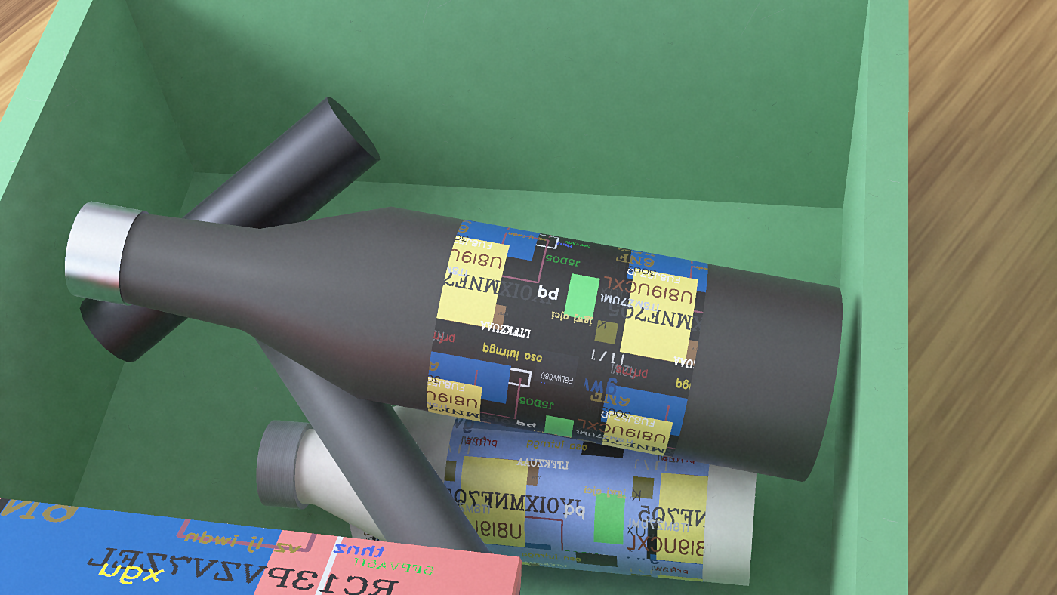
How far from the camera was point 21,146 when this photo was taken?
0.501 metres

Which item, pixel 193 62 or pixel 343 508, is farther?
pixel 193 62

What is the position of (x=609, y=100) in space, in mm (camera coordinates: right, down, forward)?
(31, -75, 573)

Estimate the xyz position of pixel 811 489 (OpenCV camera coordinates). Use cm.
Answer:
(10.0, 6.8, 52.9)

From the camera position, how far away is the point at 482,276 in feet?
1.427

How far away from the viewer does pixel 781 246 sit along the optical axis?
1.952 feet

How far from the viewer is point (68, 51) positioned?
527 mm

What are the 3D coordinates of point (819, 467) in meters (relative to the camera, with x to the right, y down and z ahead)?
(0.104, 0.061, 0.534)

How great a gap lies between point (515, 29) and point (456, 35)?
0.023 metres

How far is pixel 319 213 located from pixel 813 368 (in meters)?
0.267

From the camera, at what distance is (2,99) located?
69.1cm

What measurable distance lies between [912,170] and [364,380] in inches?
11.04

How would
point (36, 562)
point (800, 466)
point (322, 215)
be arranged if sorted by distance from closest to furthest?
point (36, 562), point (800, 466), point (322, 215)

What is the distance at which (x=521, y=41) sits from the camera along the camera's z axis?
555mm

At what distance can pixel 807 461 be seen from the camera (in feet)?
1.431

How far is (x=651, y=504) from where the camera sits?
18.76 inches

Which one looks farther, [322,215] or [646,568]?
[322,215]

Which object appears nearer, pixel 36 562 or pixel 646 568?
pixel 36 562

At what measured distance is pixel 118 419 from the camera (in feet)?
1.882

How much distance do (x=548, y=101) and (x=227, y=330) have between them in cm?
15.5

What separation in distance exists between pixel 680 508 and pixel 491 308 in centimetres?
9.7

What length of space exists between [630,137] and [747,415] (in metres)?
0.187

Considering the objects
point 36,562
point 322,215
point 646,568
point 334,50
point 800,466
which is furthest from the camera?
point 322,215
